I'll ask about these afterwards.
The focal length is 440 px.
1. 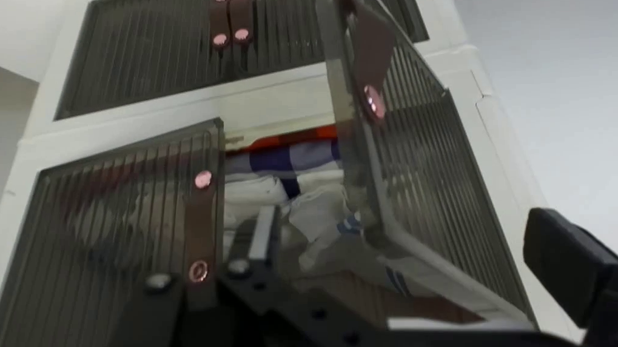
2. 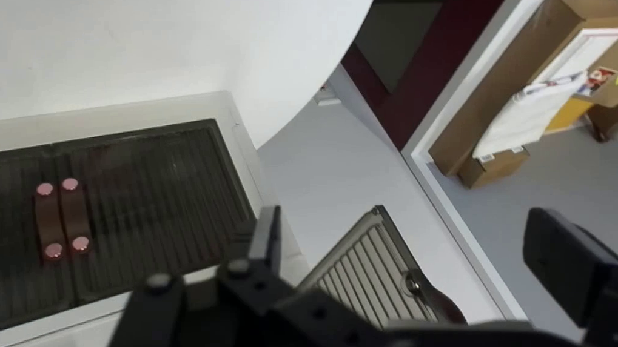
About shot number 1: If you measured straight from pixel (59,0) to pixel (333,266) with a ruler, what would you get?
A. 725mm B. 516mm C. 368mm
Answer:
B.
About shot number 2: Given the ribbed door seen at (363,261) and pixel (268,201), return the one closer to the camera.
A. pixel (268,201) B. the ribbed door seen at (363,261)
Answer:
B.
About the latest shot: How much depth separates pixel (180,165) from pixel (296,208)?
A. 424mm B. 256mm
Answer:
A.
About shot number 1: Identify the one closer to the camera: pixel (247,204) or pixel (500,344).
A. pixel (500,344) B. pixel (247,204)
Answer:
A.
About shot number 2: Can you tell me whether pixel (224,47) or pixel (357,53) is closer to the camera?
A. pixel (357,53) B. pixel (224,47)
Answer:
B.
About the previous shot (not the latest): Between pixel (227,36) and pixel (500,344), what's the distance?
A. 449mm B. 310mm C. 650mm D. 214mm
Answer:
A.
